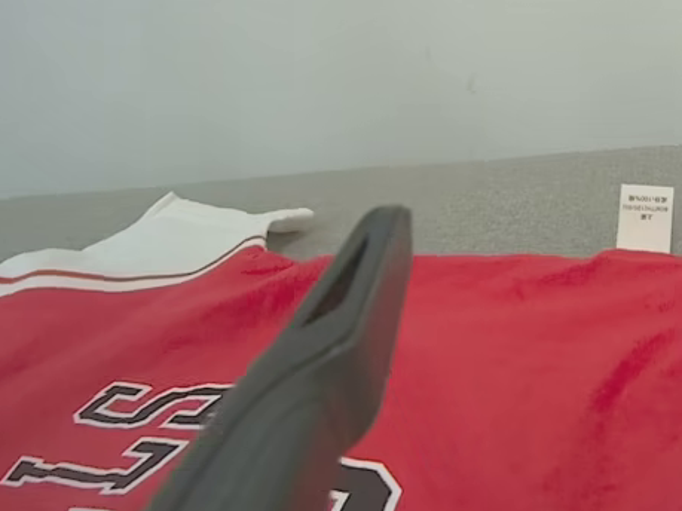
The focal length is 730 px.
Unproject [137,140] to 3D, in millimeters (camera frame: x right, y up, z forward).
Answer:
(-194, 118, 818)

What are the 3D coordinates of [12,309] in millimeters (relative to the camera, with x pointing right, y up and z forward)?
(-155, -25, 427)

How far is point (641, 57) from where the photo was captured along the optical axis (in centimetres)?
57.6

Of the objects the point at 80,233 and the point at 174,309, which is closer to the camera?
the point at 174,309

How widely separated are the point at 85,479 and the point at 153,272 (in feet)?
0.46

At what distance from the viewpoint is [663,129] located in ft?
1.97

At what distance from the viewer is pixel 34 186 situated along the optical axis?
35.34 inches

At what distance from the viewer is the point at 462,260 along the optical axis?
350mm

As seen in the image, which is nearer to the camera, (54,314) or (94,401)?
(94,401)

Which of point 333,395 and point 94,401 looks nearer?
point 333,395

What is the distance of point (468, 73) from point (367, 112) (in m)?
0.11

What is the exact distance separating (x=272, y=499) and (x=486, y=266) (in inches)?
10.86

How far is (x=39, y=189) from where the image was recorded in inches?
35.33

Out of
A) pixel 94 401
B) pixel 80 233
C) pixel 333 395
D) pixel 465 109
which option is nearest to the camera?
pixel 333 395

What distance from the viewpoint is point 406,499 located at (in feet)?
0.84

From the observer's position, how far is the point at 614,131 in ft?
2.02

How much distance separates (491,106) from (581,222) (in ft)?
0.99

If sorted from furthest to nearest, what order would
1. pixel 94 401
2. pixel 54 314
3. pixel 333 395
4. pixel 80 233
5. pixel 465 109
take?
1. pixel 465 109
2. pixel 80 233
3. pixel 54 314
4. pixel 94 401
5. pixel 333 395

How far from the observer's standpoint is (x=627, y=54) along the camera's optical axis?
580 millimetres

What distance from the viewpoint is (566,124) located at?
0.63 meters

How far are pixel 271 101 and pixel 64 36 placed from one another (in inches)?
8.11

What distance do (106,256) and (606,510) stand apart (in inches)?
12.93

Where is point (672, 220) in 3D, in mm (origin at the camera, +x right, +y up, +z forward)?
(167, 17, 349)
